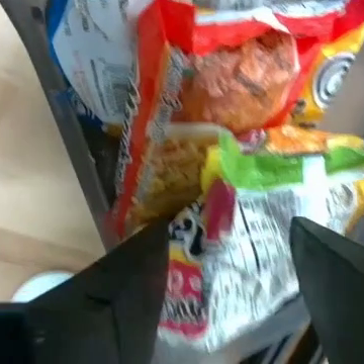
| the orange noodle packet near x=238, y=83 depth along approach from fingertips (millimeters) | 14 |
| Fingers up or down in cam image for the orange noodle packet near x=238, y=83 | up |
